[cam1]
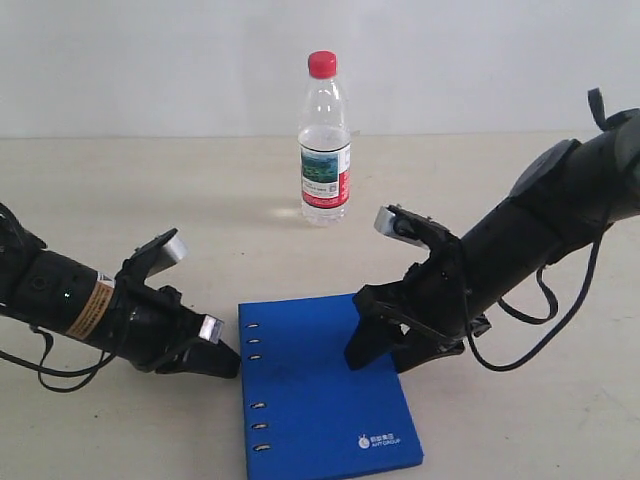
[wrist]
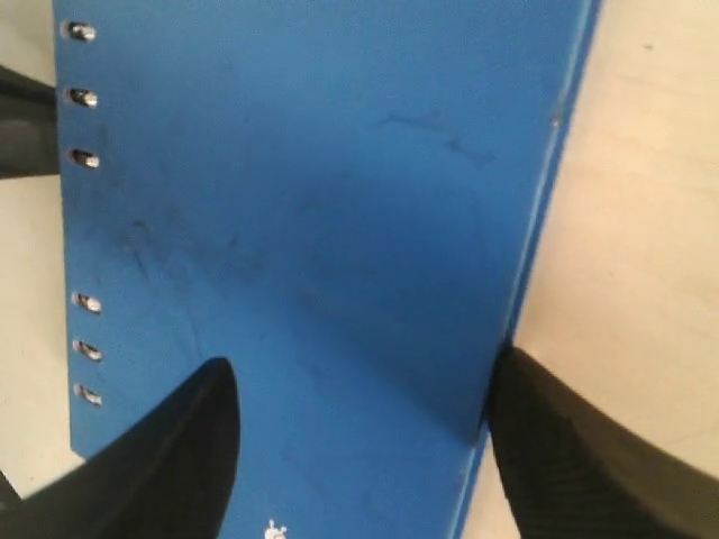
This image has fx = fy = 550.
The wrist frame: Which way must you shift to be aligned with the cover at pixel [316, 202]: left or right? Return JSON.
{"value": "left"}

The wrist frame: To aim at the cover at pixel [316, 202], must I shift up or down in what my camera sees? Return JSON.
{"value": "up"}

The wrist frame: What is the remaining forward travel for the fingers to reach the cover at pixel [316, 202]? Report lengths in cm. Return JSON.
{"value_cm": 1.8}

